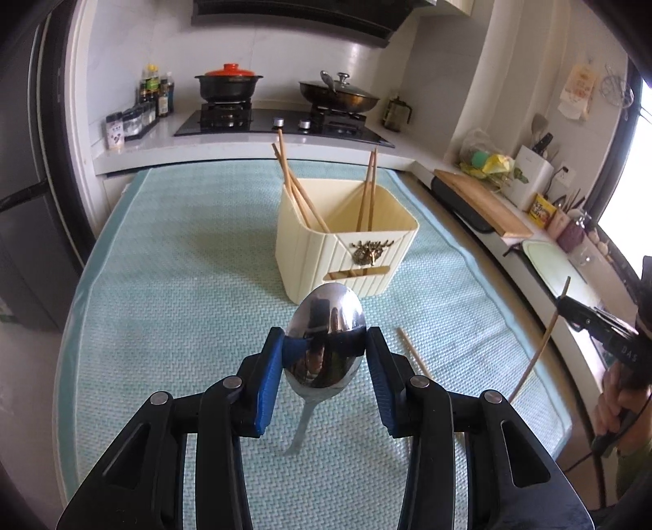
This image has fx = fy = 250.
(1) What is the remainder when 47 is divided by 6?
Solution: The remainder is 5, because 6 multiplied by 7 is 42.
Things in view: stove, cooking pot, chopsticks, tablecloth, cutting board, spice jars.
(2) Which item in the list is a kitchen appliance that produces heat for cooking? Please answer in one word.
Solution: Stove
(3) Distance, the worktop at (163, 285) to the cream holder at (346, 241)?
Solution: 26.2 centimeters
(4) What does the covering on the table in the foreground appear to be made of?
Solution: Woven fabric
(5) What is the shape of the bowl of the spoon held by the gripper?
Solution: A rounded oval
